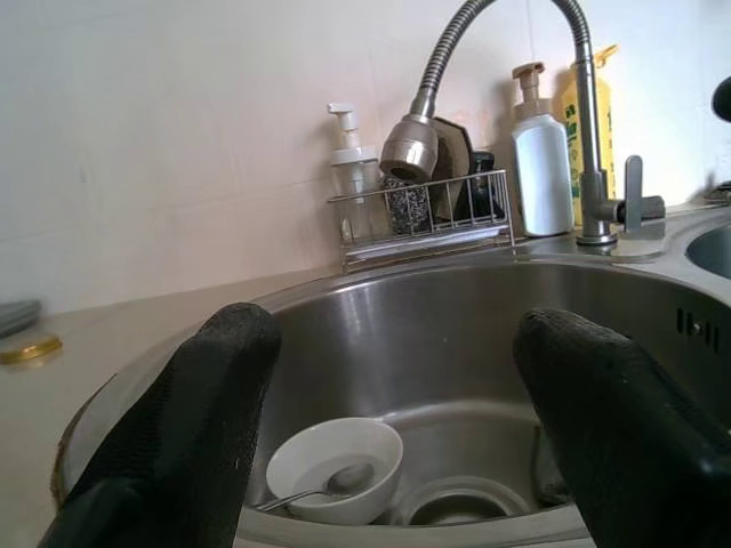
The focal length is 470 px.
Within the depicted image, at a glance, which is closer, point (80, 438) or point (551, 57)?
point (80, 438)

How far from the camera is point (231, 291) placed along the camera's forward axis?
0.56m

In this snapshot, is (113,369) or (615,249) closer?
(113,369)

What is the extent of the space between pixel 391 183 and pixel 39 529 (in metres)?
0.42

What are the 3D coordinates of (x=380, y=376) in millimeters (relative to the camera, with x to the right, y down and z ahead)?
(11, 108, 495)

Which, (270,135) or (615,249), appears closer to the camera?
(615,249)

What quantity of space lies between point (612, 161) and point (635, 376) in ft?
1.76

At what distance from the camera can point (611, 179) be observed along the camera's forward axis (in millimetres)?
526

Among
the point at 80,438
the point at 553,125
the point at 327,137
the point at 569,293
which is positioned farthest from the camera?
the point at 327,137

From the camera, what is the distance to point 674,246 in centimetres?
42.4

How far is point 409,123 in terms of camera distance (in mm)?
333

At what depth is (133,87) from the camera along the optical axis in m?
0.56

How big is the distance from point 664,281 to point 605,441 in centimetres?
34.1

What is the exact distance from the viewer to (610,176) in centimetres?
52.2

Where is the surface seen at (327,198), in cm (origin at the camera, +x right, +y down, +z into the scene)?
(-5.4, -9.5, 57.9)

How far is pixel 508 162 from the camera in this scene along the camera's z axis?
1.791 feet

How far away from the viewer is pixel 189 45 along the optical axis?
0.55 metres

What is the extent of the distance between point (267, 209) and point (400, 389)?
10.83 inches

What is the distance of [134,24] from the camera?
54.4 centimetres

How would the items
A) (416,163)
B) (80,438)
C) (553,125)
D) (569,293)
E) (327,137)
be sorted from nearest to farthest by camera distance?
(80,438) → (416,163) → (569,293) → (553,125) → (327,137)

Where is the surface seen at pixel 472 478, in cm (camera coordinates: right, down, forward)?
(9.3, 18.8, 42.6)

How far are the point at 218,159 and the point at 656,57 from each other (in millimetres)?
530

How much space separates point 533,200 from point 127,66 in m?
0.51
